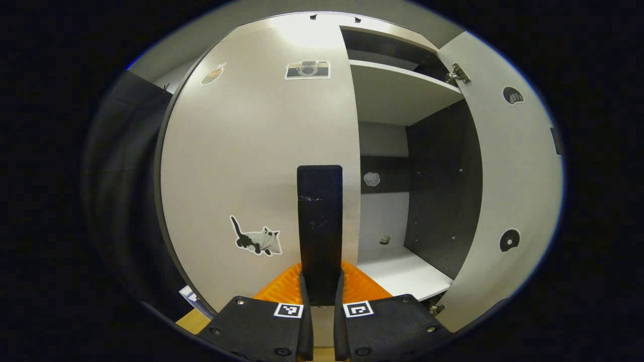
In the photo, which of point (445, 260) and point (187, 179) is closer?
point (187, 179)

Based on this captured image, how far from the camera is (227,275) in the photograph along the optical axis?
0.15 m

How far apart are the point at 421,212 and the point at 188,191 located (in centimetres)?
51.9

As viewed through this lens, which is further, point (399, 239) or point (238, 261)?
point (399, 239)

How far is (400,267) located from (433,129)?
16.51 inches

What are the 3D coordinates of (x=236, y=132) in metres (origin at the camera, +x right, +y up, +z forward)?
(-0.091, 0.062, 0.150)

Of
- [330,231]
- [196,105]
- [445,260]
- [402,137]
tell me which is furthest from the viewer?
[402,137]

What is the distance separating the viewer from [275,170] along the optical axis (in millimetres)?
153

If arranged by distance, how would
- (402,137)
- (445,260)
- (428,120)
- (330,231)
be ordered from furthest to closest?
1. (402,137)
2. (428,120)
3. (445,260)
4. (330,231)

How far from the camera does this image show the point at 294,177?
0.15 m

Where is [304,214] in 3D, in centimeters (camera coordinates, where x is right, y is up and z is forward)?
(-1.1, -2.5, 10.6)

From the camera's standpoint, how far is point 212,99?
0.15 meters

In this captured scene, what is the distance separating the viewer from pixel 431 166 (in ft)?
1.11

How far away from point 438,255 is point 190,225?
50.2cm

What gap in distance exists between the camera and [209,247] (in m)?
0.15

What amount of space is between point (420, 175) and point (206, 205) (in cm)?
48.4

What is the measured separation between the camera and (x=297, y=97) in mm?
151

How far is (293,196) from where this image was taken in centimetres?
15.3

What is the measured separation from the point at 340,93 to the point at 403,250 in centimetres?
54.3

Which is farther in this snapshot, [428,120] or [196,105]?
[428,120]

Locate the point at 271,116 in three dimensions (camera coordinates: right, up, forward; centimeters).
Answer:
(-5.1, 8.0, 15.2)

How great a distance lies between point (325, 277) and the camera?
0.11 metres

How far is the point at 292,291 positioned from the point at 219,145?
175mm
